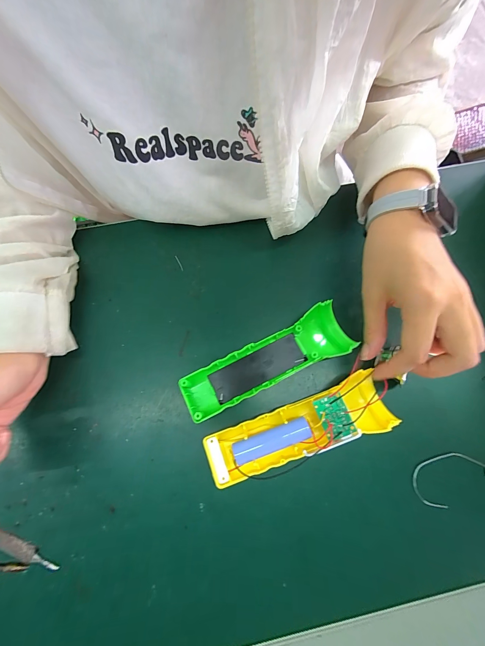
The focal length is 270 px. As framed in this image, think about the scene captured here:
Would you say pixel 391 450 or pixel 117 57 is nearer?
pixel 117 57

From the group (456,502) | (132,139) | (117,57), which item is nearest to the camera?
(117,57)

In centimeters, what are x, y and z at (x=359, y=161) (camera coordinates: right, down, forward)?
(11.7, -16.2, 26.7)

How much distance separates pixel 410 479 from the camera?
0.773ft

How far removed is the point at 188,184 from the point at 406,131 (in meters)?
0.195

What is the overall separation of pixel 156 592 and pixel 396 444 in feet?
0.783

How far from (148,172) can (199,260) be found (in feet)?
0.304

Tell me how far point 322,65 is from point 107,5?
12.6 cm

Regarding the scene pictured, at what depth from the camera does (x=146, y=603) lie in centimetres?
21.3

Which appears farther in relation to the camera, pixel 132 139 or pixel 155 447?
pixel 155 447

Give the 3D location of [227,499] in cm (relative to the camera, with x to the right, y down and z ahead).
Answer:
(-1.3, 15.3, 23.0)

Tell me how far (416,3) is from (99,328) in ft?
1.178

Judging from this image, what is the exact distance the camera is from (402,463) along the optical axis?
0.783ft

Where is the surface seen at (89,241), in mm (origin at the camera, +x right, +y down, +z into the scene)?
(-169, -90, 294)

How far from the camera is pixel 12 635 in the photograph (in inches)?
8.04

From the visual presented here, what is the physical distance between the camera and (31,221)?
0.804 feet

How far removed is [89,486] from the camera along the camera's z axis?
23.2cm

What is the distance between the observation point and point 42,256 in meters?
0.244

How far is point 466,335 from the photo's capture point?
0.587ft

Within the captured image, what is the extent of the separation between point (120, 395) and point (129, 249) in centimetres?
15.8

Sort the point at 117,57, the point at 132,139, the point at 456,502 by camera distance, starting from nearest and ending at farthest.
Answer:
the point at 117,57 → the point at 132,139 → the point at 456,502

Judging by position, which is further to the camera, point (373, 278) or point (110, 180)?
point (110, 180)

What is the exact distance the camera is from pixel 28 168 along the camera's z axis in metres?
0.232
